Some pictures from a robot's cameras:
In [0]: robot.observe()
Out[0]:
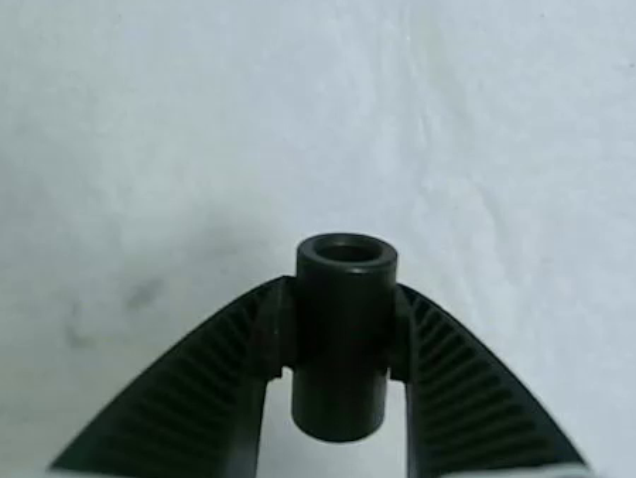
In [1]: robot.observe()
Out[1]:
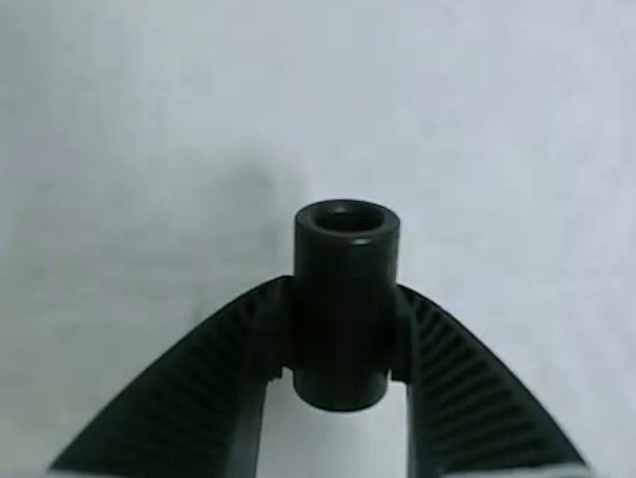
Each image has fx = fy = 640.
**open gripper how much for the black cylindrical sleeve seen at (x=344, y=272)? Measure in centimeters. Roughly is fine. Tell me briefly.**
Somewhere near 2 cm.

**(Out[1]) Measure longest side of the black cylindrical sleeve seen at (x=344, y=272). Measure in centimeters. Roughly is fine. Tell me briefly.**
It measures roughly 4 cm.

